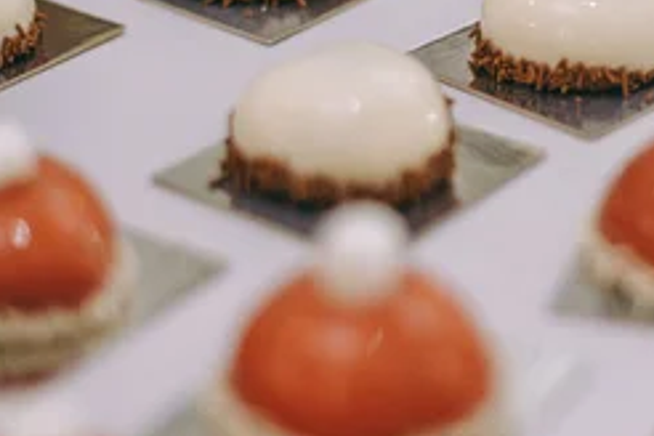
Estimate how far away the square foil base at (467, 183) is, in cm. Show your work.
Endpoints: (153, 183), (541, 157)
Physical span ~ 10.9 cm
Span in pixels = sqrt((541 - 153)**2 + (183 - 157)**2) = 389 px
Focal length ~ 3240 px
Depth = focal length * physical span / span in pixels = 3240 * 10.9 / 389 = 90.8 cm
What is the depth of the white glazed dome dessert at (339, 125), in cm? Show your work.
Endpoints: (227, 125), (454, 125)
Physical span ~ 6.2 cm
Span in pixels = 454 - 227 = 227 px
Depth = focal length * physical span / span in pixels = 3240 * 6.2 / 227 = 88.5 cm
